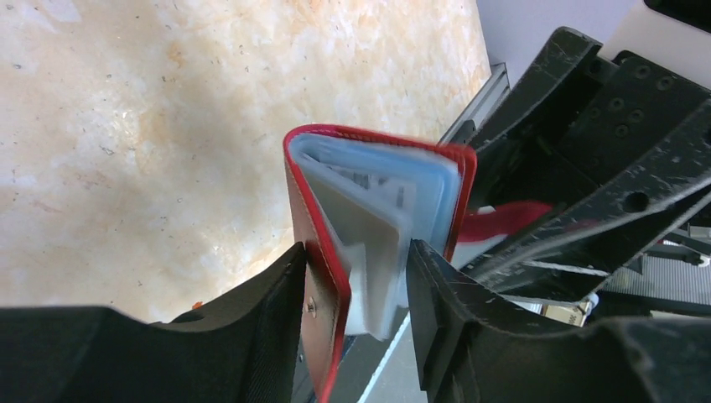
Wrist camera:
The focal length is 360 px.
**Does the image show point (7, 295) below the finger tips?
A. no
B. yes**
B.

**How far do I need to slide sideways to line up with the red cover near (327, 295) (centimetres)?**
1.1 cm to the left

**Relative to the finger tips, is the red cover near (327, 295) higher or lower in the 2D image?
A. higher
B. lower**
B.

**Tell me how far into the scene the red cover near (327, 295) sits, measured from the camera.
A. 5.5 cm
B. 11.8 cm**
B.

